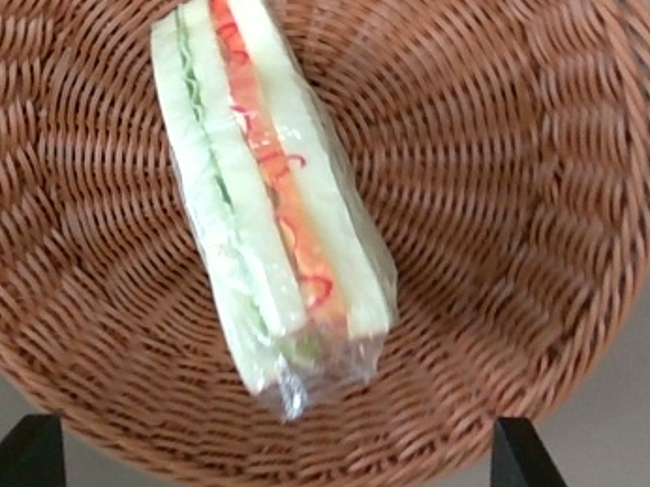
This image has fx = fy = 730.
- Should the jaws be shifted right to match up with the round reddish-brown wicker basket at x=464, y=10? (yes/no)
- Yes
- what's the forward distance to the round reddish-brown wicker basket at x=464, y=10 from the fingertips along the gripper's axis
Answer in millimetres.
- 149 mm more.
